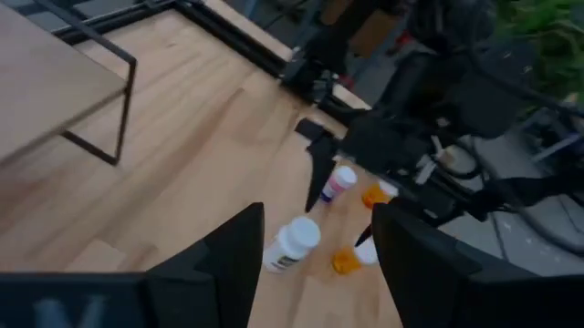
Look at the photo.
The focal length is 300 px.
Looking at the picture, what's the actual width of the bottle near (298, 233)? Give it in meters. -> 0.045 meters
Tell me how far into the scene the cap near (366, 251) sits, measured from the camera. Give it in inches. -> 18.0 inches
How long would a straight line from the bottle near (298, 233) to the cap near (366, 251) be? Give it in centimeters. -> 13.9 centimeters
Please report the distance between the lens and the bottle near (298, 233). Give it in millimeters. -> 379 millimeters
